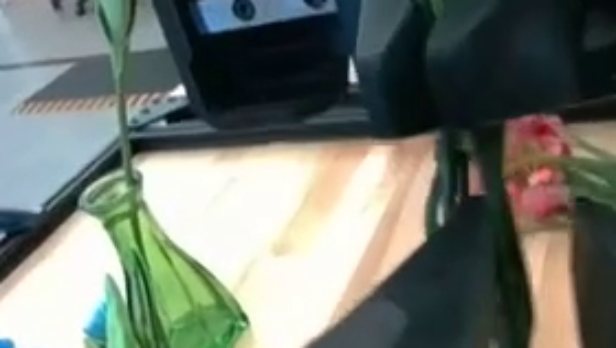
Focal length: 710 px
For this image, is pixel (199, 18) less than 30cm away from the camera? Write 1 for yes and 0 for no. 1
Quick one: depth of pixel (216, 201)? Depth: 64.3cm.
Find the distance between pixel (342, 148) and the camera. It's about 64.5cm away.
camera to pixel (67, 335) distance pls I'd estimate 55.9cm.
